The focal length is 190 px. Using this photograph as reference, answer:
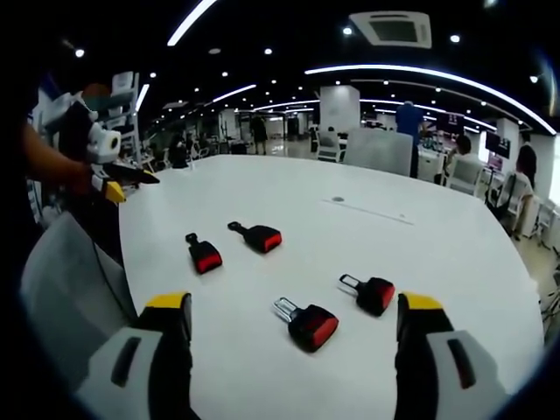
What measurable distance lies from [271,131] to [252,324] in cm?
682.8

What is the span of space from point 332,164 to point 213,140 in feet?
16.89

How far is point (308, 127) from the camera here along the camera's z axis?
235.17 inches

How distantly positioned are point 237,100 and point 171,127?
264.4 cm

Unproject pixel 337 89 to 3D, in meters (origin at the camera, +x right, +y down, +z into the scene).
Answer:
(1.676, -4.169, 5.000)

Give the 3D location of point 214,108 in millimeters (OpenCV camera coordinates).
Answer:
(-2651, -3852, 5594)

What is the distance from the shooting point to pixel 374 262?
30.5 centimetres

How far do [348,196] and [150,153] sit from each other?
18.612ft

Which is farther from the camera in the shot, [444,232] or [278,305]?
[444,232]

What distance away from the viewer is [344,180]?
78.2 cm

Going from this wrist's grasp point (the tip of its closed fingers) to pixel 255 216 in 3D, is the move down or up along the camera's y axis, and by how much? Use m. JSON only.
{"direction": "up", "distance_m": 0.055}

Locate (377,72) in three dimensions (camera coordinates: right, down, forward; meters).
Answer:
(2.515, -3.955, 3.531)

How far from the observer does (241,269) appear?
31.0 cm

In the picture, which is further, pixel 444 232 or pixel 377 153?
pixel 377 153

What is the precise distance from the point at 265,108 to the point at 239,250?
22.733 ft

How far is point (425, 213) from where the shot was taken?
47.4 centimetres

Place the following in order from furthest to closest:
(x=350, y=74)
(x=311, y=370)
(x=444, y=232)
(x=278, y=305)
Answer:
(x=350, y=74)
(x=444, y=232)
(x=278, y=305)
(x=311, y=370)

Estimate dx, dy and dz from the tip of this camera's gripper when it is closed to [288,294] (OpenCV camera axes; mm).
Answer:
(-2, 58, 132)

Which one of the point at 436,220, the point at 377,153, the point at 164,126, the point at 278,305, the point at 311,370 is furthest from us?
the point at 164,126

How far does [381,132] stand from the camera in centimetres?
101.4

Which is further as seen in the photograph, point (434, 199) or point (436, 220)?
point (434, 199)

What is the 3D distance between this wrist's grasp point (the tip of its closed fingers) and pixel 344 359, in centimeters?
12.6

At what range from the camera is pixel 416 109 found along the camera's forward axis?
190.1cm

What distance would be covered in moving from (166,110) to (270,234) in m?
7.18

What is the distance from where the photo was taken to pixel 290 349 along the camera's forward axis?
0.18 meters

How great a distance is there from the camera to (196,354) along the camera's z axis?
15.7 cm

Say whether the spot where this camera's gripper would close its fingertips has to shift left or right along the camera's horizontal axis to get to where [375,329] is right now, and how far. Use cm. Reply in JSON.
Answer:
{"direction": "right", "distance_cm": 11.2}
